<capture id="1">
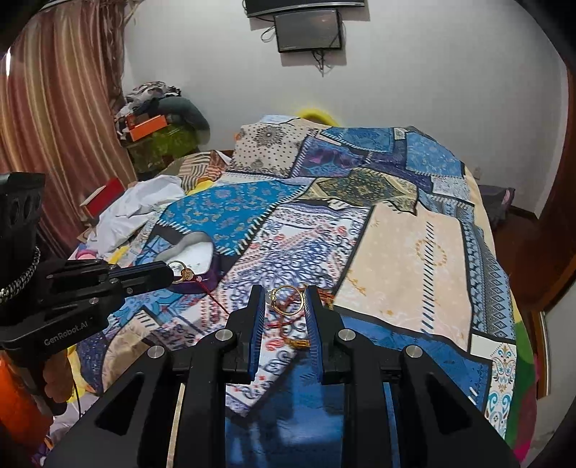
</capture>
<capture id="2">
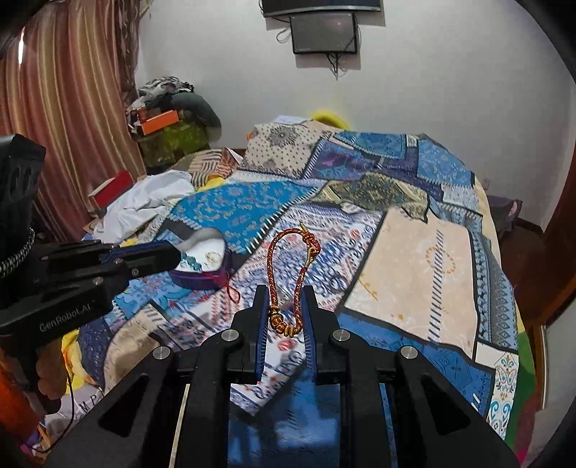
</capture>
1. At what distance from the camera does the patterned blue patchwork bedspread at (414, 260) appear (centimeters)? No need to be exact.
25
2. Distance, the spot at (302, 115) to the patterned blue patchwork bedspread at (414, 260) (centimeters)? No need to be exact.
142
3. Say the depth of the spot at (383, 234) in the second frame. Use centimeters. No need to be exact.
28
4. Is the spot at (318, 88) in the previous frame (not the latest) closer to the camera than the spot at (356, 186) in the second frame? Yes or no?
no
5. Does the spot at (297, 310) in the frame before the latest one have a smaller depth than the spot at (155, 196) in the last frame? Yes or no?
yes
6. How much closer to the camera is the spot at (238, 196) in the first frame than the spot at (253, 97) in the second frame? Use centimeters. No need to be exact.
94
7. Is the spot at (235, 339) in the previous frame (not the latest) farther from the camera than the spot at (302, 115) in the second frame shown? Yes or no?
no
